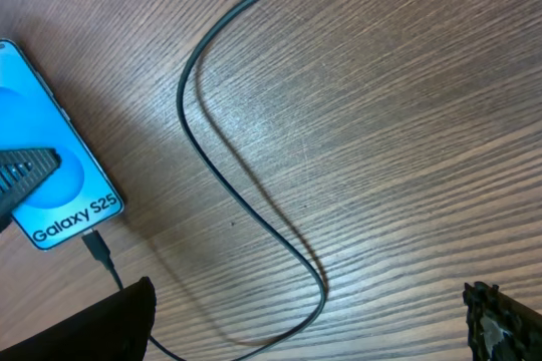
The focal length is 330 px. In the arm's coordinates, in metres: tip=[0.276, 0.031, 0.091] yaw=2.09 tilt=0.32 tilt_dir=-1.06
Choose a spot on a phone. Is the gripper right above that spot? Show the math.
Phone: at (75, 201)
Where the gripper would land: (370, 169)
Offset right in the image ≈ -0.228 m
Offset up in the image ≈ -0.053 m
Image right, in the arm's axes = (cos(yaw), sin(yaw)) = (cos(2.09), sin(2.09)) = (-0.496, 0.868)
Image up, in the arm's axes = (-sin(yaw), cos(yaw)) = (-0.868, -0.496)
Move = offset right × image right + offset up × image up = -0.228 × (-0.496, 0.868) + (-0.053) × (-0.868, -0.496) = (0.159, -0.172) m
Goal = tip + move = (0.276, 0.031) + (0.159, -0.172) = (0.435, -0.141) m
Length of the move = √(0.159² + (-0.172)²) = 0.234 m
Lined up (within 0.02 m)? 0.234 ≥ 0.02, so no
